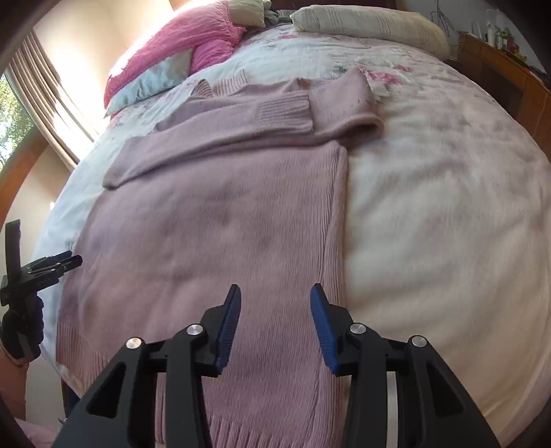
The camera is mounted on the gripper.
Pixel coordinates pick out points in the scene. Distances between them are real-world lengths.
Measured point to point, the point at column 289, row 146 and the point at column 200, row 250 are 6.0 inches apart.
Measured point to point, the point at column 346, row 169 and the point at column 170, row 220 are 7.7 inches apart.
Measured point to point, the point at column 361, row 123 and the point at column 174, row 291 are 10.2 inches apart.
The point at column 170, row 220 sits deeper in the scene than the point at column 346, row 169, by 1.5 inches.
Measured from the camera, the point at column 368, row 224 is 6.2 inches away.
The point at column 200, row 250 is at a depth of 7.6 inches.
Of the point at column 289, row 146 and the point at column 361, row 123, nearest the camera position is the point at column 361, row 123.
